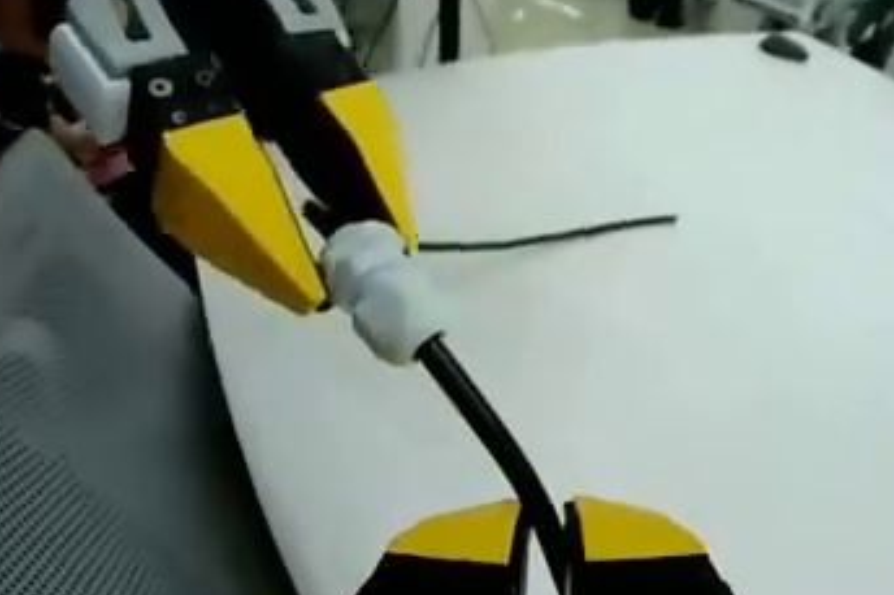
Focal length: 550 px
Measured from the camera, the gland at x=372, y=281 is 4 inches away.
